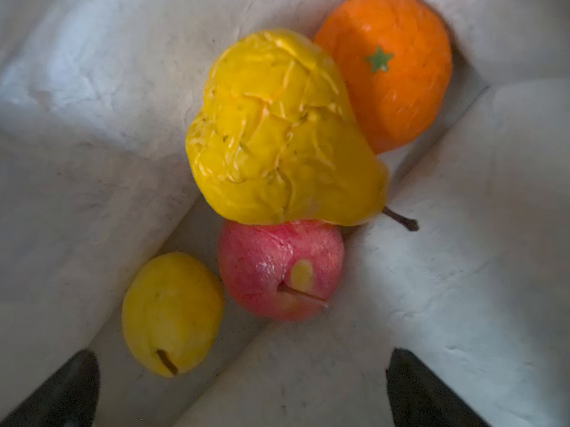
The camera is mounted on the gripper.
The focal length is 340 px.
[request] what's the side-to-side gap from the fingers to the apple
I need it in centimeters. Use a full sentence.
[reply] Compared with the fingertips, the apple sits off to the side by 1.9 cm to the right.
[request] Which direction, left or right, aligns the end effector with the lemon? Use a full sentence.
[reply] To reach the lemon, the hand has to go left.
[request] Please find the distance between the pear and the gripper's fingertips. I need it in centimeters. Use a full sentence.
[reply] The Euclidean distance from the gripper fingertips to the pear is 6.6 cm.
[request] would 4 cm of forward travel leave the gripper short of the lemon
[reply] Yes.
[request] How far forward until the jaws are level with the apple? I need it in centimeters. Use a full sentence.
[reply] Measured along the approach axis, the fingertips are short of the apple by 5.1 cm.
